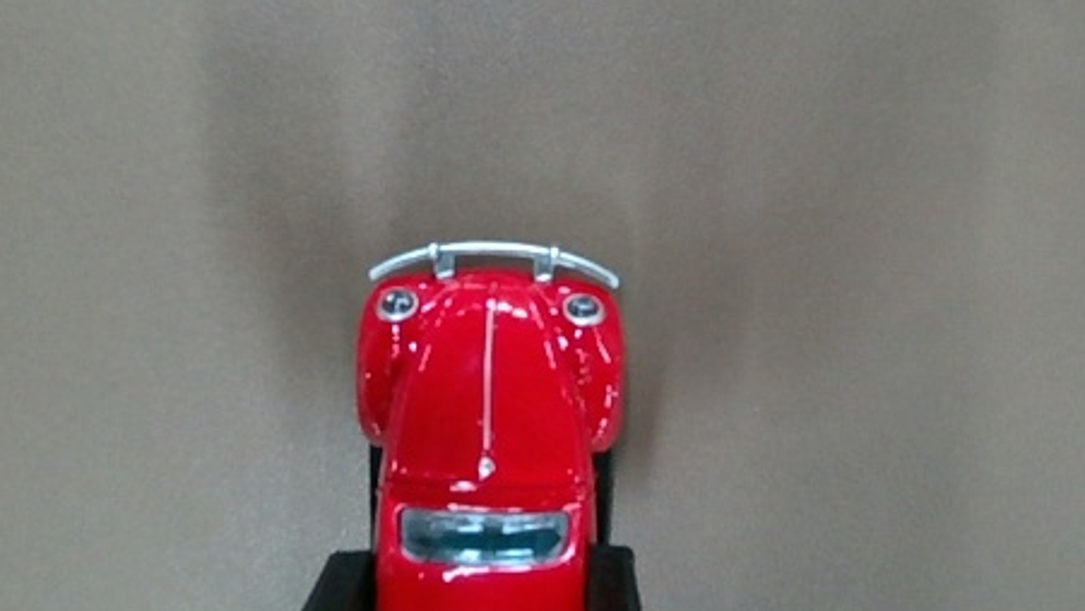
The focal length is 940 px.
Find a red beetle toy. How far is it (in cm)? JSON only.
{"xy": [491, 364], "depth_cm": 14.6}
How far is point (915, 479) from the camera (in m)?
0.181
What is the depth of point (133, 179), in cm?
16.8
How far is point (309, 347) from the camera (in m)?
0.174
